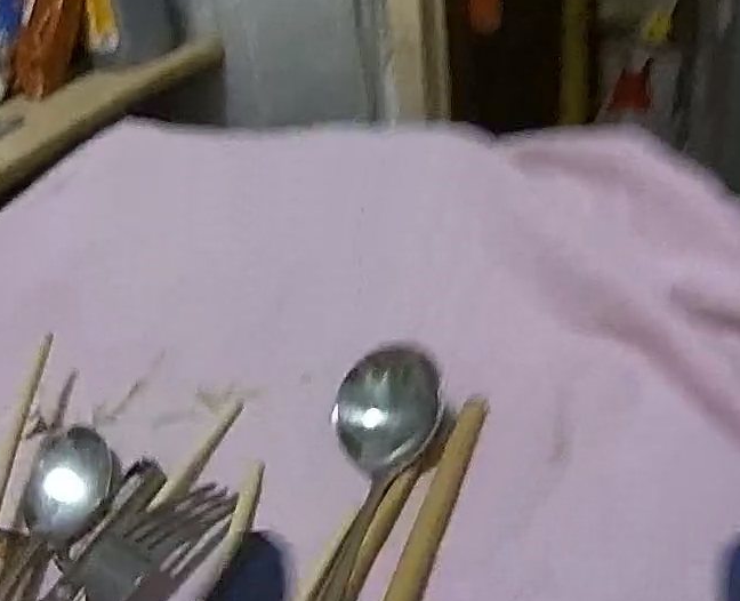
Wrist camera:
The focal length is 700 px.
Prompt: How far from the spot at pixel (669, 462) is the spot at pixel (396, 313) (inches)?
Response: approx 5.1 in

Prompt: Estimate depth: the spot at pixel (65, 50). In inches, please.
Response: 28.8 in or so.

Prompt: Along the viewing direction, how far away is the spot at pixel (43, 55) (inches)?
Response: The spot at pixel (43, 55) sits about 28.1 in away.

Prompt: Is the distance from the camera to the spot at pixel (396, 313) smaller than the distance from the camera to the spot at pixel (669, 462)? (Y/N)
Response: N

Prompt: If I'm looking through this camera, how far away is the spot at pixel (659, 223) (inches)?
Response: It's roughly 11.4 in from the lens.

Prompt: Which is nearer to the camera, would you say: the spot at pixel (474, 370) or the spot at pixel (30, 87)?
Response: the spot at pixel (474, 370)

